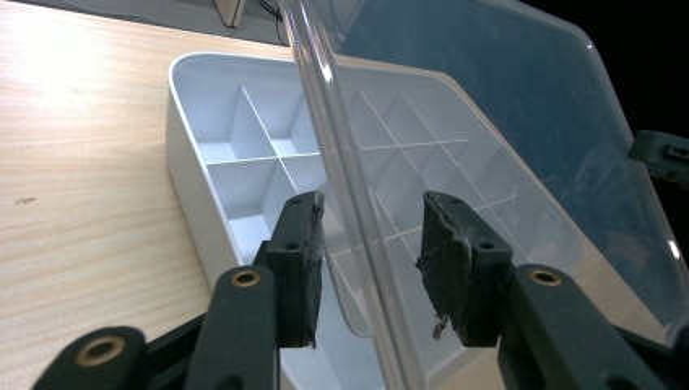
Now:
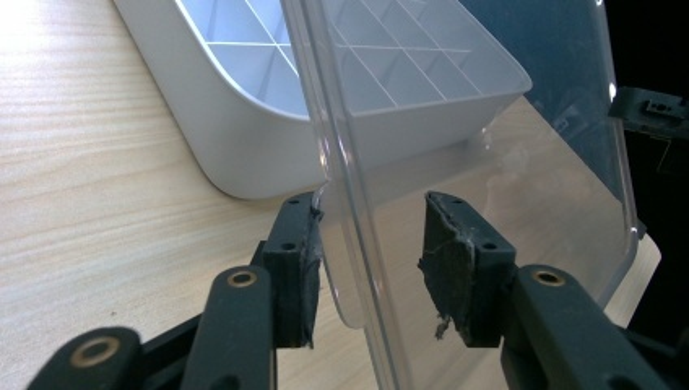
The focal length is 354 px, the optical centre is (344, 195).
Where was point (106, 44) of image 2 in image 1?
[163, 233]
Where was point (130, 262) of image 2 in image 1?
out of view
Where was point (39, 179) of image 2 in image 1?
out of view
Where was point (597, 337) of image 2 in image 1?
on the gripper
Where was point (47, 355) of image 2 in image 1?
out of view
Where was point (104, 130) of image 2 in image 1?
hidden
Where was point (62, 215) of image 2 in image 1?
out of view
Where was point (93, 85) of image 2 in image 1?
[148, 290]
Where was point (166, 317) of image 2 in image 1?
out of view
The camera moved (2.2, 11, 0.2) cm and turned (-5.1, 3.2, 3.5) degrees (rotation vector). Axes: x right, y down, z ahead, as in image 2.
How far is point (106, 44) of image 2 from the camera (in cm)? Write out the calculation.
Same point in image 1: (163, 233)
Lens distortion: small
With the camera's turn undone = (163, 233) rotated by (5.1, -3.2, -3.5) degrees = (140, 214)
Parallax in y = 214 - 44 = 170 px
Pixels from centre = 214 - 195 = 19 px
Depth = (focal length * move down - pixels from centre * move ahead) / parallax = (354 * 11 - 19 * 0.2) / 170 = (3894 - 3.8) / 170 = 3890.2 / 170 = 22.9 cm
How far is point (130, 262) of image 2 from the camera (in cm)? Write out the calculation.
Same point in image 1: out of view, so can't triangulate
Estimated depth: about 16.2 cm
